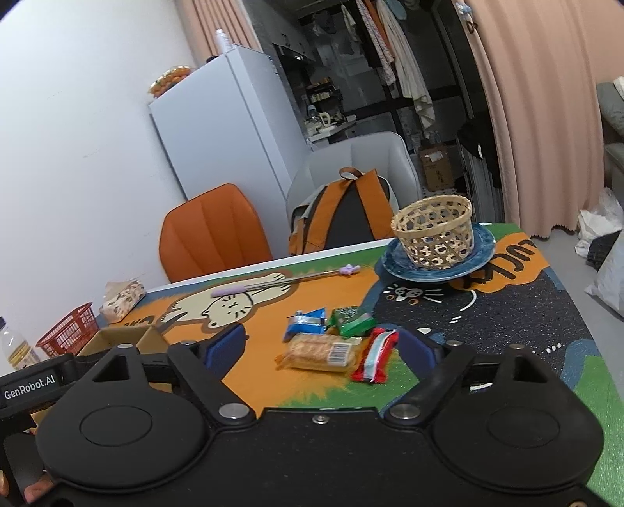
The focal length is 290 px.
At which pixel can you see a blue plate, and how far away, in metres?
[482, 254], 0.329 metres

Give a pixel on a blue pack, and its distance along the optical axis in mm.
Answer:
(306, 322), 353 mm

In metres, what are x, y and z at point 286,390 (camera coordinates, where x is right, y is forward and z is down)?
(-0.037, 0.293, 0.145)

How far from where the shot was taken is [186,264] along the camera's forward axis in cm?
115.8

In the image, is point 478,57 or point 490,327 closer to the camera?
point 490,327

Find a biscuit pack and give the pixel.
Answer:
[322,353]

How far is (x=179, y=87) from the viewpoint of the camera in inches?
40.08

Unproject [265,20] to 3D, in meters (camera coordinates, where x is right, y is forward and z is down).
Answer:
(-0.389, 1.526, -1.673)

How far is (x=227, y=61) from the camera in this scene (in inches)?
37.13

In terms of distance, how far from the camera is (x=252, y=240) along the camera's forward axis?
1.15m

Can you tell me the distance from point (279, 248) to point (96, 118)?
1030mm

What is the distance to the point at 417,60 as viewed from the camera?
2.45m

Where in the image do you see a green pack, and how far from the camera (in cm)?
(353, 320), 31.4 cm

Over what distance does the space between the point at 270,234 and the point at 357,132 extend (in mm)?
2129

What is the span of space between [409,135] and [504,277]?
9.833 ft

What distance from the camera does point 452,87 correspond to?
2.49 meters

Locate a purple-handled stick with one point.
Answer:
(228, 290)

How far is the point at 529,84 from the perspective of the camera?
0.99m

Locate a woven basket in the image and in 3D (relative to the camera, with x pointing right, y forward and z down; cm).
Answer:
(433, 230), at (13.0, 31.7, -3.0)

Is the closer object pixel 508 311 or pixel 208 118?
pixel 508 311

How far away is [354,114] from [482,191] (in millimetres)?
1919

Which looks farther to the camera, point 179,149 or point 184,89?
point 179,149

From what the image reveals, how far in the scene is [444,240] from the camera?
1.068ft
